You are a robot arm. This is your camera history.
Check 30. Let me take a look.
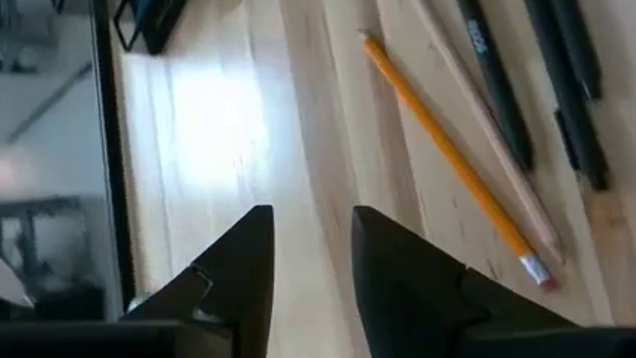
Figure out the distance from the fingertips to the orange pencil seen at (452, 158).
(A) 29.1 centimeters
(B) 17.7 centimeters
(B)
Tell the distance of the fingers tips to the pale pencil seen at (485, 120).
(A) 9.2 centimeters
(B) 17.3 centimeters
(B)
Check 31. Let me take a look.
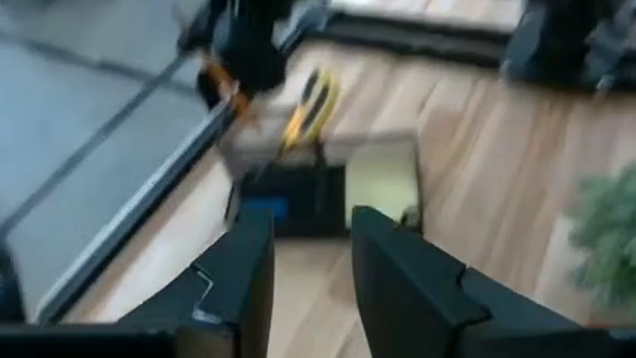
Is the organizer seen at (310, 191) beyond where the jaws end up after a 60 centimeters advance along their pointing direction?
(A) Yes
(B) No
(B)
